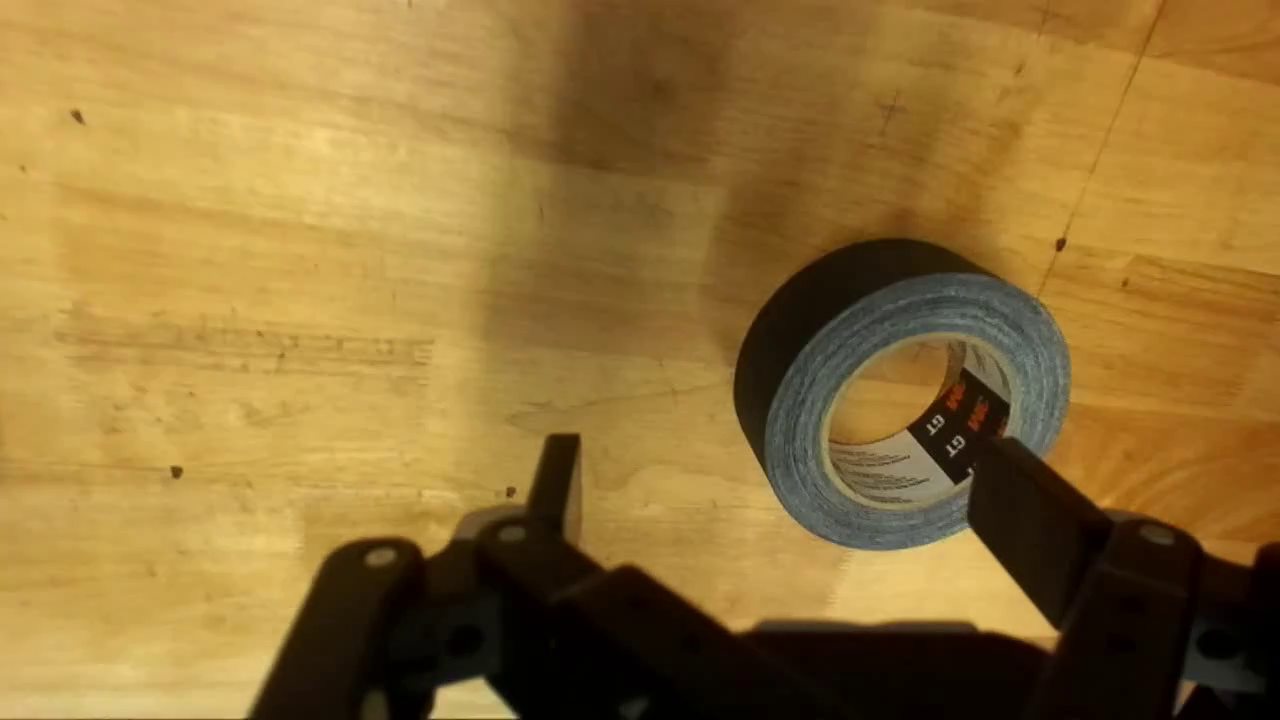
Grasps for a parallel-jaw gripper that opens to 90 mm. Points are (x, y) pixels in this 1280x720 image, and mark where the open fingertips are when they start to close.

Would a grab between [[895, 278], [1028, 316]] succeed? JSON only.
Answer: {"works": false, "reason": "too_narrow"}

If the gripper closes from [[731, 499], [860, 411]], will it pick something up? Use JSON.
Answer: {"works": true}

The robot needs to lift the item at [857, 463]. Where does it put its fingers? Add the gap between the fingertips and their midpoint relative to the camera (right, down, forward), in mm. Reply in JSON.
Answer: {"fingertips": [[752, 490], [836, 421]], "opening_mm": 50, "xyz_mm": [68, 42, 332]}

